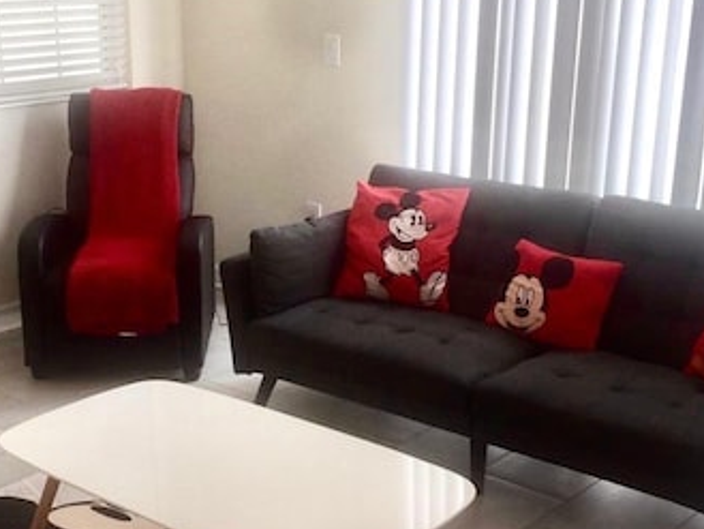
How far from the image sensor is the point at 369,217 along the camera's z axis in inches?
153

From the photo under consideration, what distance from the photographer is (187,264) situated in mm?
4087

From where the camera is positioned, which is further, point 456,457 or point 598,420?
point 456,457

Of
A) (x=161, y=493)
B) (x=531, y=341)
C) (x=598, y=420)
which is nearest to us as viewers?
(x=161, y=493)

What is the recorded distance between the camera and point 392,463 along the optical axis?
2554 millimetres

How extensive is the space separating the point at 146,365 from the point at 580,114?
1.77 m

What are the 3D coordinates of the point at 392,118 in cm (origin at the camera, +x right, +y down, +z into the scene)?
(15, -56, 446)

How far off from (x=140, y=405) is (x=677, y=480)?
1340mm

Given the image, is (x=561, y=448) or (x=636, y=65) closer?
(x=561, y=448)

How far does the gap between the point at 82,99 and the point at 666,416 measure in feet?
8.59

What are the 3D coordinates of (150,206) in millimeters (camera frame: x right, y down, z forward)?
(-783, -225, 4420)

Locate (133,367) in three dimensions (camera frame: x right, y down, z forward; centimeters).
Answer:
(-80, 38, 416)

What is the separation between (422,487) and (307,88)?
8.40ft

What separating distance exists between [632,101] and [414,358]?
45.9 inches

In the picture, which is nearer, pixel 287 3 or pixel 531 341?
pixel 531 341

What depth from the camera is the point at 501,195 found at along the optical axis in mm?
3798

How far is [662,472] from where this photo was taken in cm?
291

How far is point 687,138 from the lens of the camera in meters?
3.72

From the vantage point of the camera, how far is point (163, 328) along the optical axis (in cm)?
414

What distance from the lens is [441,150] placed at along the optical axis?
4350 mm

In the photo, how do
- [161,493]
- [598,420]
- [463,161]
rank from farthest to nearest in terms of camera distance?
1. [463,161]
2. [598,420]
3. [161,493]

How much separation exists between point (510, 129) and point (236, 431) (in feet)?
6.12

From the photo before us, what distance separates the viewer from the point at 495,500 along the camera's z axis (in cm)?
333
